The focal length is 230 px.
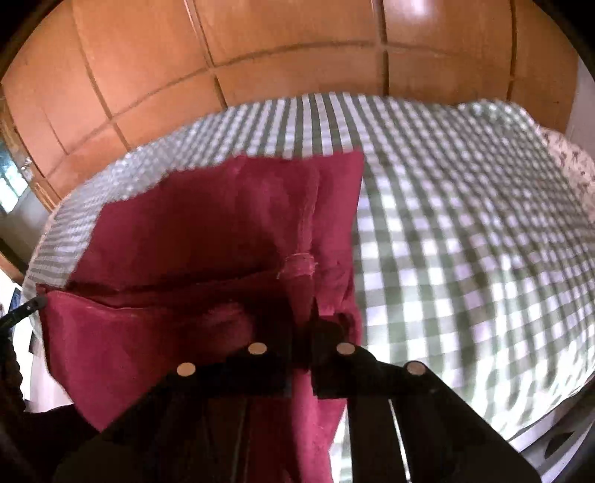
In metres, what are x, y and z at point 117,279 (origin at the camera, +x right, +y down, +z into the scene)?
(-0.208, 0.035, 0.207)

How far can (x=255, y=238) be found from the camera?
0.628 feet

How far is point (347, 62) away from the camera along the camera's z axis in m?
0.374

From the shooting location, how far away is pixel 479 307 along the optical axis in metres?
0.145

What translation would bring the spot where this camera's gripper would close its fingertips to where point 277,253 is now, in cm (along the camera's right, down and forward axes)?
(-1.5, -3.3, 4.8)

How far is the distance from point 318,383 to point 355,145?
318 millimetres

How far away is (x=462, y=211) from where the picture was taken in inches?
8.17

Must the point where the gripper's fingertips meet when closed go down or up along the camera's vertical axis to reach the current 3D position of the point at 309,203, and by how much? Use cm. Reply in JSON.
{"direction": "up", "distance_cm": 7.5}

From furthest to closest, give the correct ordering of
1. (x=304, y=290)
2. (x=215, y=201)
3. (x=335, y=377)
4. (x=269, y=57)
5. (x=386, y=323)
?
(x=269, y=57) > (x=215, y=201) > (x=386, y=323) > (x=304, y=290) > (x=335, y=377)

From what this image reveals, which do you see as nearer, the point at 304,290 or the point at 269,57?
the point at 304,290

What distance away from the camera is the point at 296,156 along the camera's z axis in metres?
0.312

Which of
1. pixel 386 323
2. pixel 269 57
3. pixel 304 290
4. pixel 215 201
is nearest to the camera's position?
pixel 304 290

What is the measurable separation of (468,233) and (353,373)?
21.1 cm

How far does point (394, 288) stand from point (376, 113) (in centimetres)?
34.5

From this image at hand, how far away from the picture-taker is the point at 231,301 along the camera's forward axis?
16.5 cm

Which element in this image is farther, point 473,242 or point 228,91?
point 228,91

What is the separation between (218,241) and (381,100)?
418 mm

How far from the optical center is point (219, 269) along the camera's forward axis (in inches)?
7.29

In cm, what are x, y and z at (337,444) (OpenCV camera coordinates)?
(2.8, 13.2, 11.1)

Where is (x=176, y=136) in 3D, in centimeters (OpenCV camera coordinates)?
(-29.3, -27.7, 46.1)

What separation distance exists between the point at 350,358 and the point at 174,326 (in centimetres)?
14.8

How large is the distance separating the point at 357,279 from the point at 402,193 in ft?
0.397

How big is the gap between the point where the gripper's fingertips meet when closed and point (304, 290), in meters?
0.014

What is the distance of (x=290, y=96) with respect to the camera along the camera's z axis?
1.496ft

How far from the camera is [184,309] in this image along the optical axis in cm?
16.7

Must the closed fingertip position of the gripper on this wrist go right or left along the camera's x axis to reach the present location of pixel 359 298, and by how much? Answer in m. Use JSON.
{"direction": "right", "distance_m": 0.050}

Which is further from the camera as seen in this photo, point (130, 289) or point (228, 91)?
point (228, 91)
